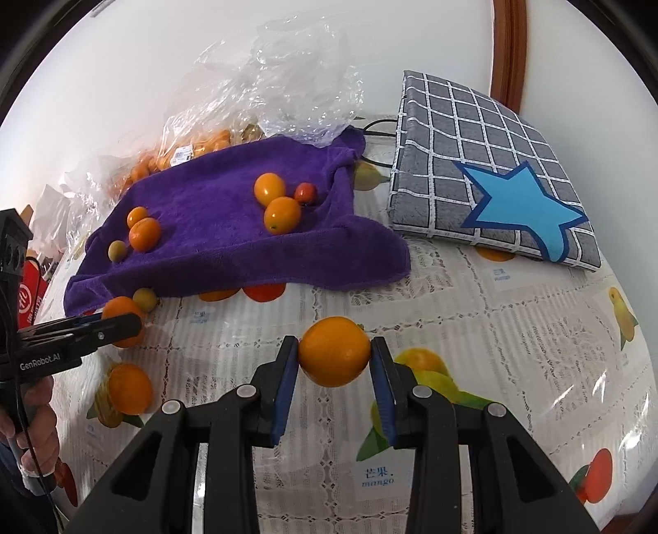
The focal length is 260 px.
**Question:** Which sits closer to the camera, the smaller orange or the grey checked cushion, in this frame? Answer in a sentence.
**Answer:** That's the smaller orange.

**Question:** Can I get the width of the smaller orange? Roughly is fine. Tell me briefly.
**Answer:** About 31 millimeters across.

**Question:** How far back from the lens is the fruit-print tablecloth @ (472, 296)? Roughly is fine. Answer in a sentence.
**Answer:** It's 166 millimeters away.

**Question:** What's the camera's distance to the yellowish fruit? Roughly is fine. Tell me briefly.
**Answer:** 178 millimeters from the camera.

